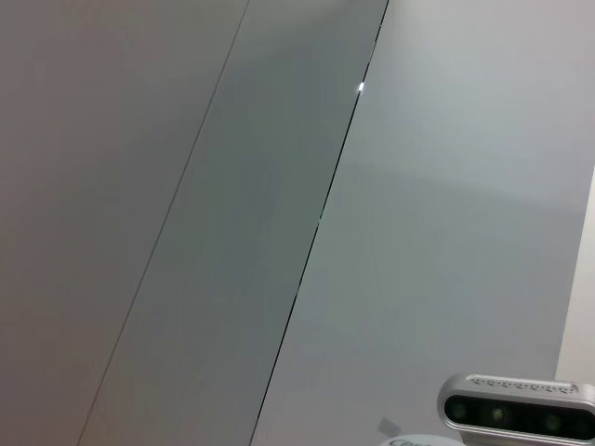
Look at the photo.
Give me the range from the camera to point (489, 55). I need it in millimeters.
960 mm
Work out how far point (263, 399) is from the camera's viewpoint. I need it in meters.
0.884 m
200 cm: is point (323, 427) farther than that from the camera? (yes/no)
no
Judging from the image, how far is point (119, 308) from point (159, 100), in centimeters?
20.0 cm
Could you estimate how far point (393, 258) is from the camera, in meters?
0.898 m
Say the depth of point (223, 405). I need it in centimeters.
76.9 cm
